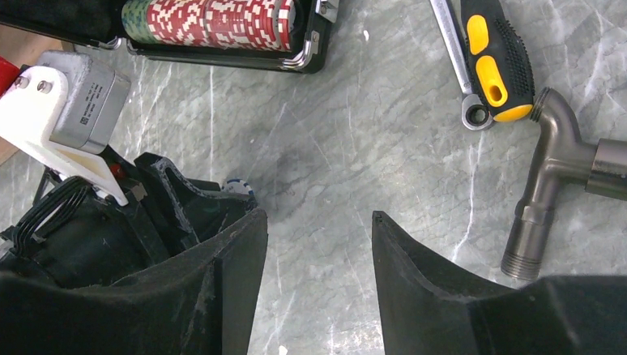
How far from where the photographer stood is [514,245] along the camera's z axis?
195 millimetres

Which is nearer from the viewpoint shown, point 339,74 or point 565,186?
point 565,186

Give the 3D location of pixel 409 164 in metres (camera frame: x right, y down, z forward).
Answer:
(0.067, -0.009, 0.240)

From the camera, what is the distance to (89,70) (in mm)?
163

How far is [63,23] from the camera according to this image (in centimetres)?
30.3

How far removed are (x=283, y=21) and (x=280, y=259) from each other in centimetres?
18.6

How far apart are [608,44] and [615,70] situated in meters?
0.015

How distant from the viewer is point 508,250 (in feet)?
0.653

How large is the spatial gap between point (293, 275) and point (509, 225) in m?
0.168

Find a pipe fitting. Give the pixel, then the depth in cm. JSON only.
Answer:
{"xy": [565, 169], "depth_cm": 17.8}

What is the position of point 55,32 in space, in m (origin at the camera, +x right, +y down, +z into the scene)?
(-0.216, -0.122, 0.301)

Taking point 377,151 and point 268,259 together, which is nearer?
point 377,151

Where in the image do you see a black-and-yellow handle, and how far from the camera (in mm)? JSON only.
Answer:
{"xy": [487, 52], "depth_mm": 186}

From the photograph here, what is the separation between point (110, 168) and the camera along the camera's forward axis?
0.195 meters

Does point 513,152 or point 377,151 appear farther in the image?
point 377,151

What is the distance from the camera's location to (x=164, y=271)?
3.26 inches

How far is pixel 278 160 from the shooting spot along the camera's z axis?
0.296 meters

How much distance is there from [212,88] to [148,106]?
9.4cm

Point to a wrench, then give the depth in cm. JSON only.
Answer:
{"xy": [447, 27], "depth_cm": 22.0}

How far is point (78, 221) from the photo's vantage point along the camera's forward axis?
0.655 ft
